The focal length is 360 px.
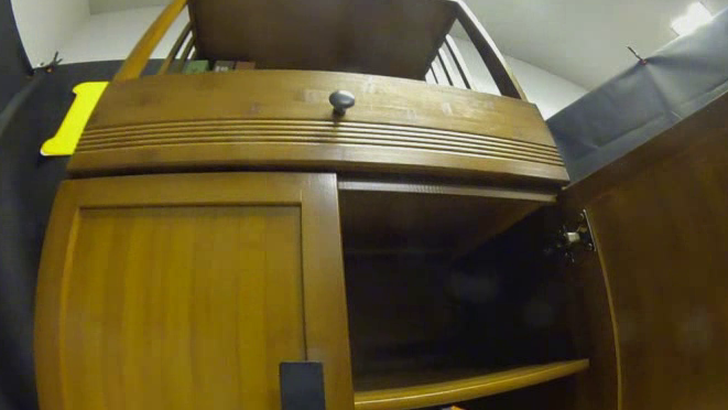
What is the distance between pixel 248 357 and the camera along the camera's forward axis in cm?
23.4

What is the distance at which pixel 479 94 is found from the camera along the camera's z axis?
43.4 centimetres

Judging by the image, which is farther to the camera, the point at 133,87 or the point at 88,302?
the point at 133,87

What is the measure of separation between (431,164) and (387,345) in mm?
417

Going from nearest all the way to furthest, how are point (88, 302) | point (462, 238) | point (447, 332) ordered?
point (88, 302)
point (462, 238)
point (447, 332)

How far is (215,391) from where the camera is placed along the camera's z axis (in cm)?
21.4

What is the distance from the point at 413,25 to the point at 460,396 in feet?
2.749

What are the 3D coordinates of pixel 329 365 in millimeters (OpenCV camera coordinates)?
(-26, 138, 242)

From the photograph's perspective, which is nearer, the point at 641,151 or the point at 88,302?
the point at 88,302

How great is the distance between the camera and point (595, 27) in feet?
5.680

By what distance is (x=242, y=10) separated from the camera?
655 mm

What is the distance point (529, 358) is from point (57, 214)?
0.592m

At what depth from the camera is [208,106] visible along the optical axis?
0.338 m

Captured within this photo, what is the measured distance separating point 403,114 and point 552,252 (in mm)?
263

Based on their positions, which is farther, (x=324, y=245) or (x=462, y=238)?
(x=462, y=238)

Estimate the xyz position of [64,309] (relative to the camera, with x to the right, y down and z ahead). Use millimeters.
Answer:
(-256, 90, 207)

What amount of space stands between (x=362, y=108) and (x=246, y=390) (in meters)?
0.328

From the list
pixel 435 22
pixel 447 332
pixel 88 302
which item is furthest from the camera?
pixel 435 22

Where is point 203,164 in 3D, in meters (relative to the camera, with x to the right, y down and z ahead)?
(-0.148, -0.046, 0.302)

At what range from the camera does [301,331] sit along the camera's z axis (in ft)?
0.829

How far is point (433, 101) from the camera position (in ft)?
1.323

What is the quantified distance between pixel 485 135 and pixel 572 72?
260.3cm

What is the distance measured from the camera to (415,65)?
34.09 inches
